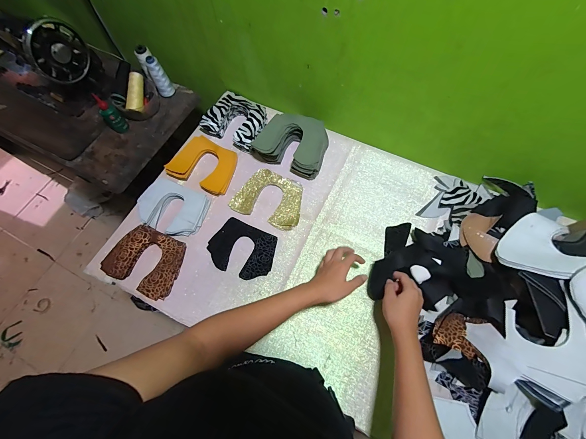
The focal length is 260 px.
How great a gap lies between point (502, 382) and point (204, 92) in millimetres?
978

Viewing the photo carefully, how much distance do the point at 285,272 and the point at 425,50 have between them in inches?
20.04

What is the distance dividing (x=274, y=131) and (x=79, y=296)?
1.392 metres

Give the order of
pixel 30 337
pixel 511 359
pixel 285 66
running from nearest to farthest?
pixel 511 359 < pixel 285 66 < pixel 30 337

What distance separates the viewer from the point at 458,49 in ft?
1.452

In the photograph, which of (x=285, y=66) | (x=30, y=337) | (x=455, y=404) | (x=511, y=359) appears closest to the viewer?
(x=511, y=359)

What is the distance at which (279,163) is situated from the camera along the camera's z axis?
71.5cm

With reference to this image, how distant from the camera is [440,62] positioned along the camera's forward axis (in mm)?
474

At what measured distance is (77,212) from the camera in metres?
1.440

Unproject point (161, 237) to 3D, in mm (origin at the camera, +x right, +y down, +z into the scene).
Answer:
(-307, 41, 611)

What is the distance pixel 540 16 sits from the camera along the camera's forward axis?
0.360 metres

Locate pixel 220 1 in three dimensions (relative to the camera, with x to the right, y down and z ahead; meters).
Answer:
(-0.160, -0.484, 0.582)

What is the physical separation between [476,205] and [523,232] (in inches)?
4.41

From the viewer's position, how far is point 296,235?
62.6 cm

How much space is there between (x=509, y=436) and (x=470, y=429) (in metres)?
0.056

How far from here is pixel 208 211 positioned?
65.5cm

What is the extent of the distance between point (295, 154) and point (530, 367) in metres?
0.581

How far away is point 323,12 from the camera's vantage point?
49.0 centimetres

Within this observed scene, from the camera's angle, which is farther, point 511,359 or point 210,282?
point 210,282

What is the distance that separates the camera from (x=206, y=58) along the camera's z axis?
73.9cm

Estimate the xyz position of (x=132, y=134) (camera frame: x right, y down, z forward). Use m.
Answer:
(-0.470, -0.250, 0.767)

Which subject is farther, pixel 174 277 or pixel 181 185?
pixel 181 185

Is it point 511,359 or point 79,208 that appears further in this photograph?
point 79,208
